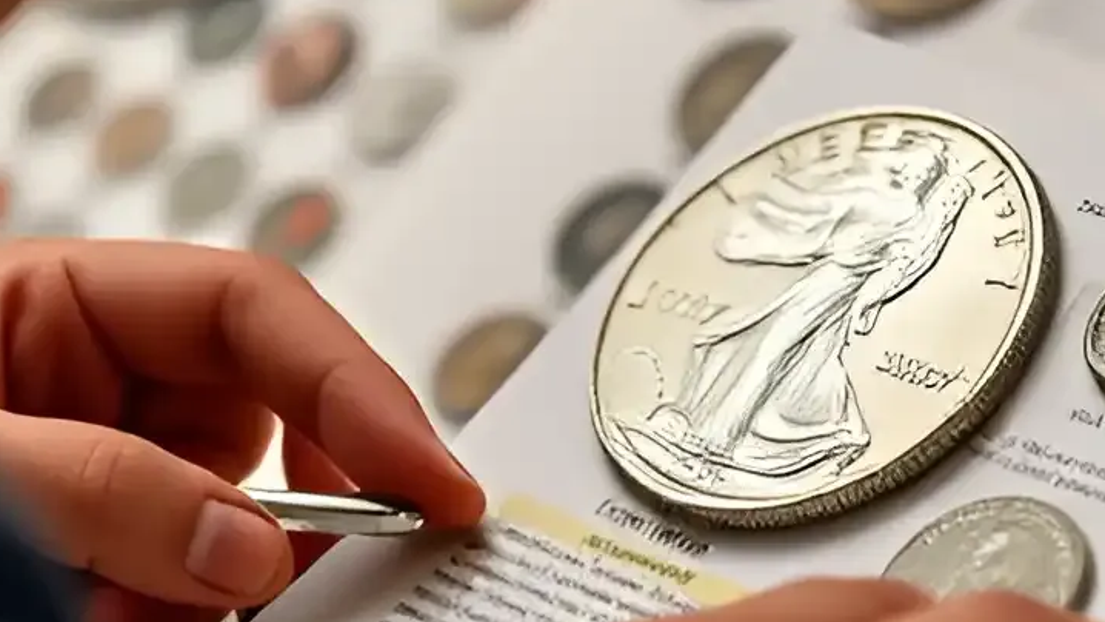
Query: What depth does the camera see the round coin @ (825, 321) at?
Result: 63.7 centimeters
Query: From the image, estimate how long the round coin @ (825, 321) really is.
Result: 8.7 centimeters
